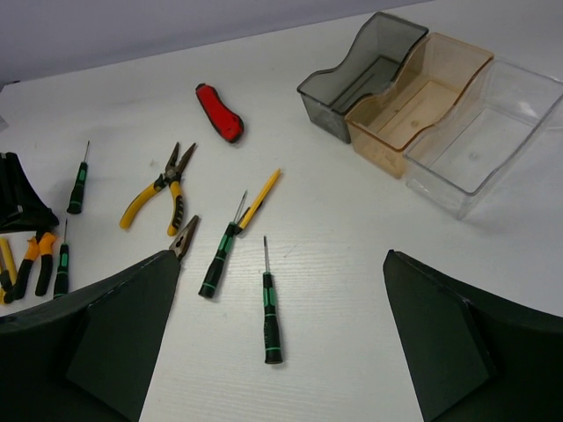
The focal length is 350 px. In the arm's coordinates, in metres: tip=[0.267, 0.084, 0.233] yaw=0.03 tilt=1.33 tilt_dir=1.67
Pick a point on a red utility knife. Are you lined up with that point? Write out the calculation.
Red utility knife: at (227, 123)
Where the gripper would land if it went straight down: (346, 329)
Gap right in the image ≈ -0.143 m
Gap up in the image ≈ 0.285 m
Image right, in the arm's axes = (cos(yaw), sin(yaw)) = (cos(0.03), sin(0.03)) = (1.000, 0.030)
Image up, in the arm's axes = (-sin(yaw), cos(yaw)) = (-0.030, 1.000)
Move = gap right · image right + gap up · image up = -0.143 · (1.000, 0.030) + 0.285 · (-0.030, 1.000) = (-0.152, 0.281) m
New position = tip + move = (0.267, 0.084) + (-0.152, 0.281) = (0.115, 0.365) m
Length of the move = √((-0.152)² + 0.281²) = 0.319 m
Lined up (within 0.02 m)? 0.319 ≥ 0.02, so no
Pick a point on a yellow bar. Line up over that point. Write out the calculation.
Yellow bar: at (274, 176)
Where the gripper would land if it went straight down: (346, 329)
Gap right in the image ≈ -0.075 m
Gap up in the image ≈ 0.193 m
Image right, in the arm's axes = (cos(yaw), sin(yaw)) = (cos(0.03), sin(0.03)) = (1.000, 0.030)
Image up, in the arm's axes = (-sin(yaw), cos(yaw)) = (-0.030, 1.000)
Move = gap right · image right + gap up · image up = -0.075 · (1.000, 0.030) + 0.193 · (-0.030, 1.000) = (-0.081, 0.191) m
New position = tip + move = (0.267, 0.084) + (-0.081, 0.191) = (0.186, 0.275) m
Length of the move = √((-0.081)² + 0.191²) = 0.207 m
Already lined up (within 0.02 m)? 0.207 ≥ 0.02, so no
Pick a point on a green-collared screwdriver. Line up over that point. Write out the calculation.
Green-collared screwdriver: at (273, 343)
Where the gripper would land if it went straight down: (346, 329)
Gap right in the image ≈ -0.074 m
Gap up in the image ≈ -0.013 m
Image right, in the arm's axes = (cos(yaw), sin(yaw)) = (cos(0.03), sin(0.03)) = (1.000, 0.030)
Image up, in the arm's axes = (-sin(yaw), cos(yaw)) = (-0.030, 1.000)
Move = gap right · image right + gap up · image up = -0.074 · (1.000, 0.030) + (-0.013) · (-0.030, 1.000) = (-0.074, -0.015) m
New position = tip + move = (0.267, 0.084) + (-0.074, -0.015) = (0.193, 0.069) m
Length of the move = √((-0.074)² + (-0.015)²) = 0.076 m
Already lined up (within 0.02 m)? 0.076 ≥ 0.02, so no
